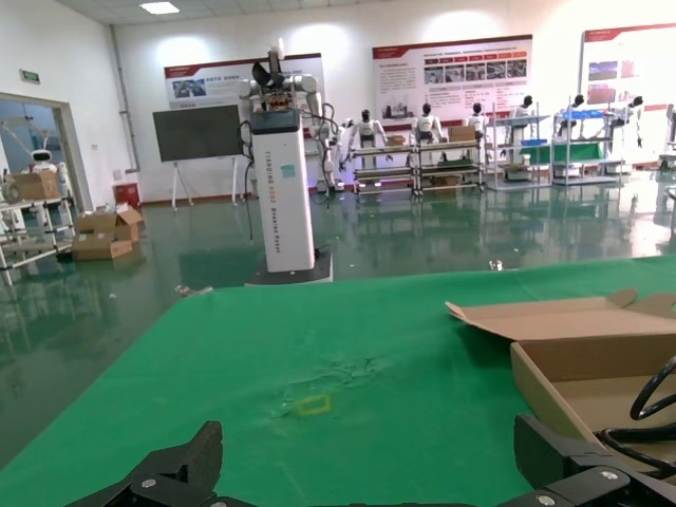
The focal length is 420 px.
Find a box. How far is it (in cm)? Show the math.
Pixel: (36, 185)
Opposite edges: (34, 173), (37, 199)
Apparent size = √((37 − 34)² + (199 − 173)²) = 26 px
Physical size ≈ 28.2 cm
Distance from the camera = focal length × physical size / apparent size = 420 × 28.2 / 26 = 455.5 cm
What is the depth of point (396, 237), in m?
4.067
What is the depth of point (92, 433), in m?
0.479
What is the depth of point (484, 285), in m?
0.813
